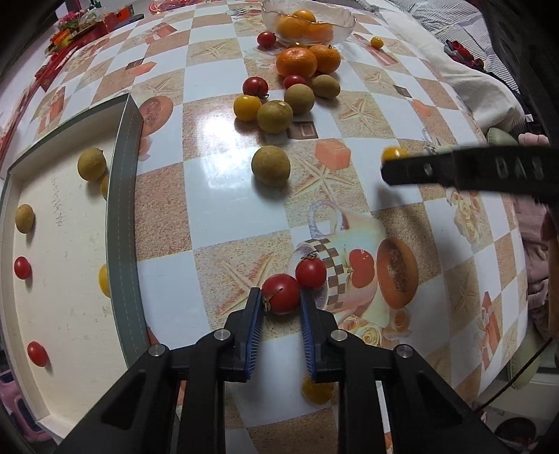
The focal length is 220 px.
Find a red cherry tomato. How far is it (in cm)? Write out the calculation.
Location: (282, 297)
Endpoints: (277, 274), (287, 313)
Size in pixels = sqrt((287 - 277)^2 + (313 - 274)^2) = 40 px
Physical size: about 2.2 cm
Depth = focal length * physical size / size in pixels = 220 * 2.2 / 40 = 12.1 cm
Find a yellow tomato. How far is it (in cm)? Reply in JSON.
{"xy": [316, 391], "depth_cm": 10.5}
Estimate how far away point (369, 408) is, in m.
0.04
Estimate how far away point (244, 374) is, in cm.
6.4
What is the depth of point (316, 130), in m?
0.16
